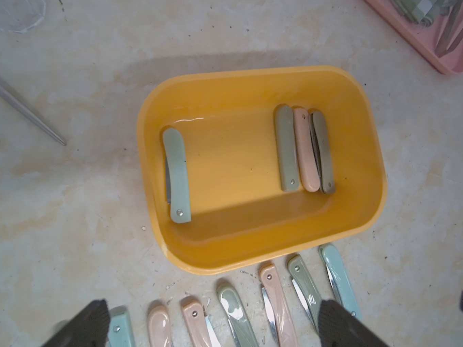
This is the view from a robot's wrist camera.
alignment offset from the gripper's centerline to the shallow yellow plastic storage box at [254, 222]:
0.060 metres to the right / 0.081 metres down
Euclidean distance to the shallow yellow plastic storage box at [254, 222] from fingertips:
0.180 metres
